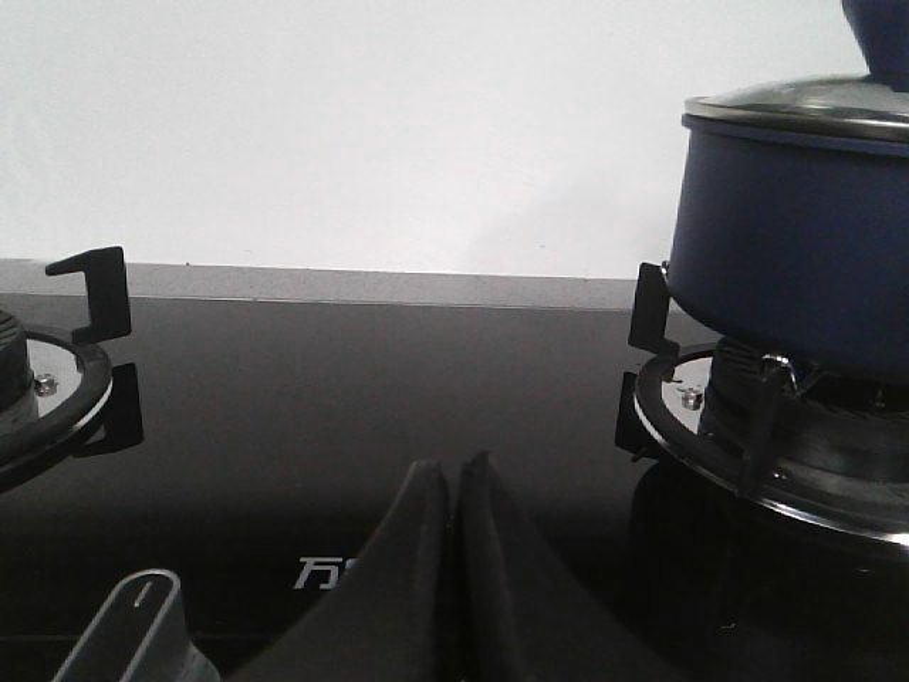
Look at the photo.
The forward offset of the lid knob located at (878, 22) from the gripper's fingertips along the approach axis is 19 centimetres.
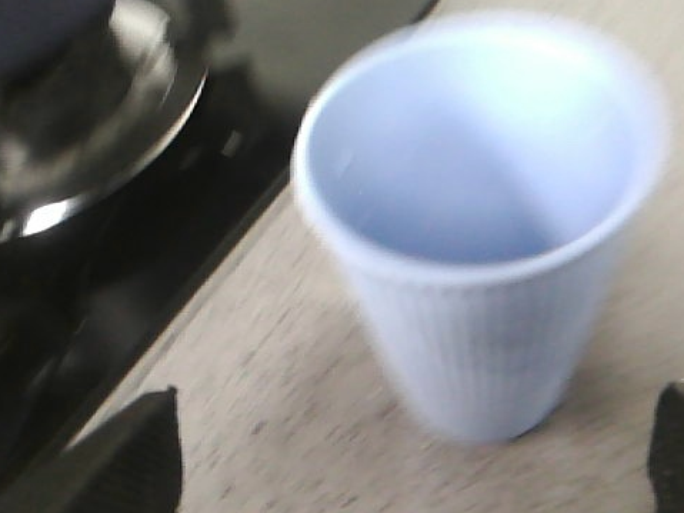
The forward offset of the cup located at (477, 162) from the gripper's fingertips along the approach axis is 11 centimetres.
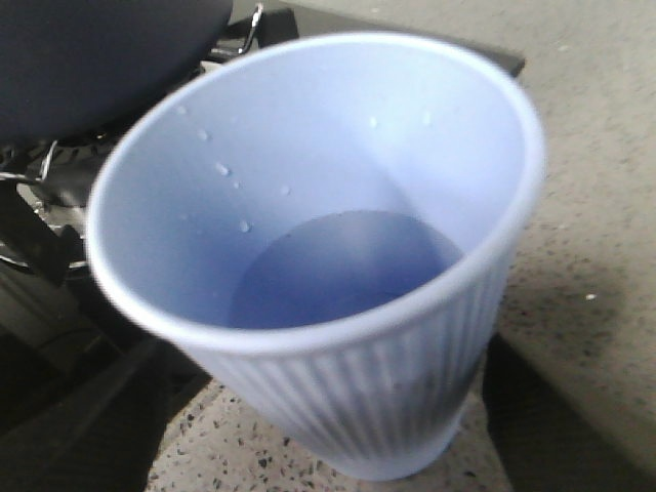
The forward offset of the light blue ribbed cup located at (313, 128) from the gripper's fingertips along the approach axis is 3 centimetres.
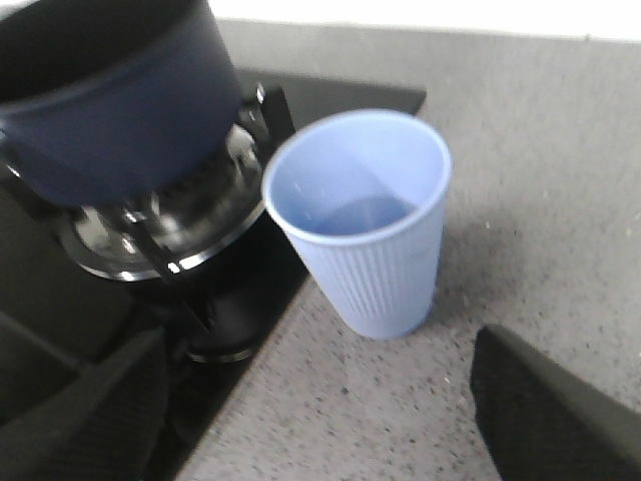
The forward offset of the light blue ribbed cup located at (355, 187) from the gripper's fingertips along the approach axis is 15 centimetres.
